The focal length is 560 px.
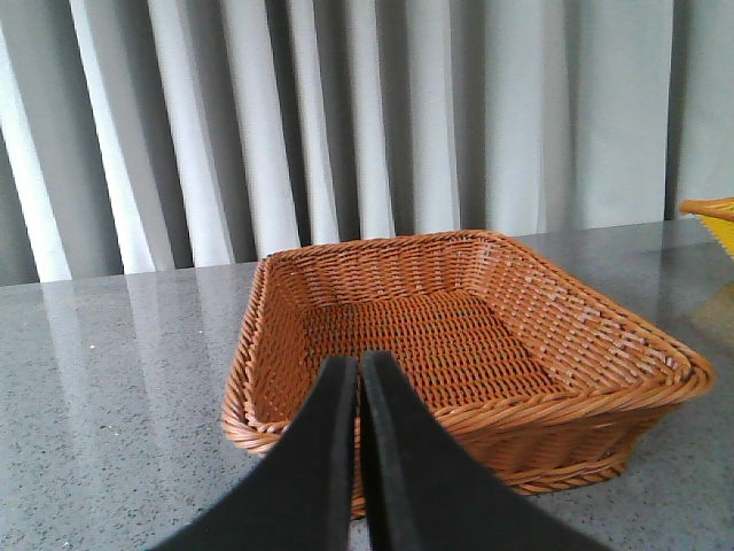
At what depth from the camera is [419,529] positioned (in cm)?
6.0

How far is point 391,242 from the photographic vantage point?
0.560 metres

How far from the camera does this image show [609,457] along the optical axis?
0.293 meters

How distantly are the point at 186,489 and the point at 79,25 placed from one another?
571 millimetres

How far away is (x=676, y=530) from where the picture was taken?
10.34 inches

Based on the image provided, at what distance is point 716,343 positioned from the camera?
441 mm

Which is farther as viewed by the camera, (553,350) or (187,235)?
(187,235)

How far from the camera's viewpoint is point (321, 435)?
8.2 centimetres

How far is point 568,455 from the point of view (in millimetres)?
282

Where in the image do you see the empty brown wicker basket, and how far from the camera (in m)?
(642,343), 0.321 m

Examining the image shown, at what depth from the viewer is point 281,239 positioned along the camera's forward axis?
77.7cm

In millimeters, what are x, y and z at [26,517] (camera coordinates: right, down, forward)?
(-185, 145, 306)

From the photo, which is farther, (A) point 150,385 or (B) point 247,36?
(B) point 247,36

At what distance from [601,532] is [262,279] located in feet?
1.013

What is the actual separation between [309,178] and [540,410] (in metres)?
0.557

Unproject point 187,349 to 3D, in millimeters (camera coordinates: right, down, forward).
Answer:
(-161, 89, 505)

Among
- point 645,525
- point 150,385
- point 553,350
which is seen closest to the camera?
point 645,525

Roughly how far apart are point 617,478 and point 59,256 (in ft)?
2.313
